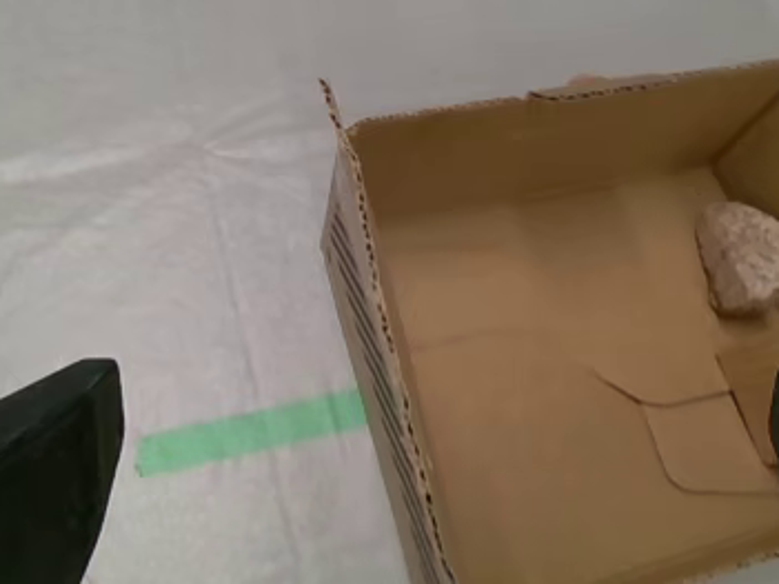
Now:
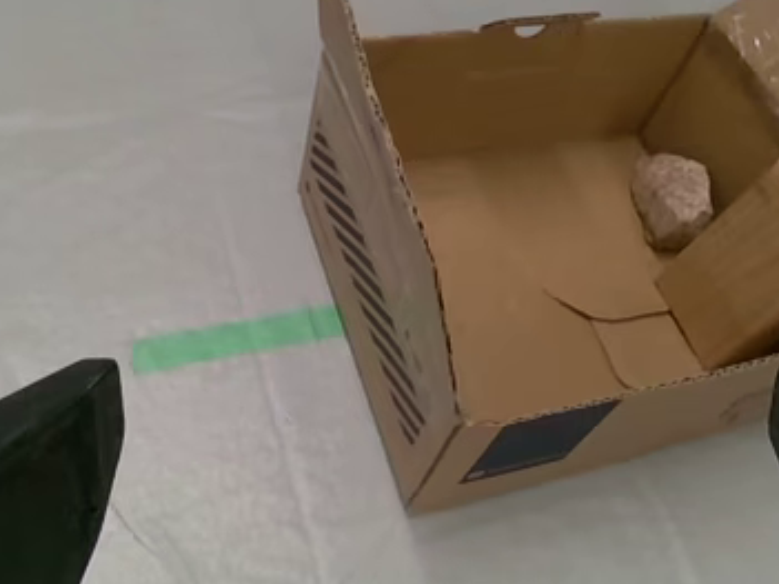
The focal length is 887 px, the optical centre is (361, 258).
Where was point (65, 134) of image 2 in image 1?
[65, 183]
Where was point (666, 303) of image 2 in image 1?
[727, 381]
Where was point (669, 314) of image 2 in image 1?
[729, 394]
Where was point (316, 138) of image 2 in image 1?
[334, 221]
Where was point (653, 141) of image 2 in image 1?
[730, 175]
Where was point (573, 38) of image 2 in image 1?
[636, 95]
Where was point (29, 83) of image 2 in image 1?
[26, 118]
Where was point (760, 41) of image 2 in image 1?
out of view
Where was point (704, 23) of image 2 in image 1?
out of view
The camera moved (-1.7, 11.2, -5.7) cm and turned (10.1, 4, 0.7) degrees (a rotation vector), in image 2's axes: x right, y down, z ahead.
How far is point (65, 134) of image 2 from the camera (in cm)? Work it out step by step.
In image 1: (65, 183)
Lens distortion: small
With the camera's turn undone = (65, 183) rotated by (-10.1, -4, -0.7) degrees = (-6, 344)
Disparity in y = 344 − 134 = 210 px
Pixels from centre = 344 − 258 = 86 px
Depth = (focal length × move down − pixels from centre × move ahead) ÷ disparity = (887 × 11.2 − 86 × (-5.7)) ÷ 210 = (9934.4 − (-490.2)) ÷ 210 = 10424.6 ÷ 210 = 49.6 cm
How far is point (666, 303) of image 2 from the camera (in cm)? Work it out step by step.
In image 1: (727, 381)
Lens distortion: small
With the camera's turn undone = (727, 381) rotated by (-10.1, -4, -0.7) degrees = (672, 536)
Disparity in y = 536 − 303 = 233 px
Pixels from centre = 536 − 258 = 278 px
Depth = (focal length × move down − pixels from centre × move ahead) ÷ disparity = (887 × 11.2 − 278 × (-5.7)) ÷ 233 = (9934.4 − (-1584.6)) ÷ 233 = 11519 ÷ 233 = 49.4 cm
